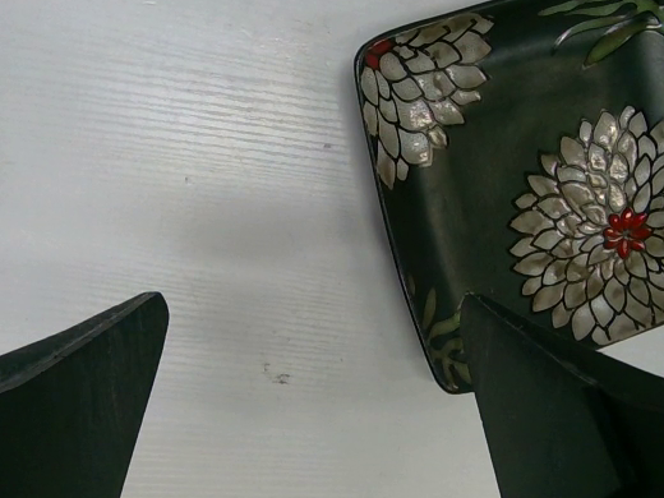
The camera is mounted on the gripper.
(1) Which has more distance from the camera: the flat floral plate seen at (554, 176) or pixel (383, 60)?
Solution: The flat floral plate seen at (554, 176).
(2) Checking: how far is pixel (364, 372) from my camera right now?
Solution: 28.3 cm.
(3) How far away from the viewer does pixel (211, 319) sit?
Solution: 26.6 cm.
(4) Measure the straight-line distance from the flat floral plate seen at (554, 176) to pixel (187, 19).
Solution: 21.1 cm.
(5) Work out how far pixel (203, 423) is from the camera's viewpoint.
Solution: 27.3 cm.
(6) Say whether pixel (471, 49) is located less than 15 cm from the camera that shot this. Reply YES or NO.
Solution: NO.
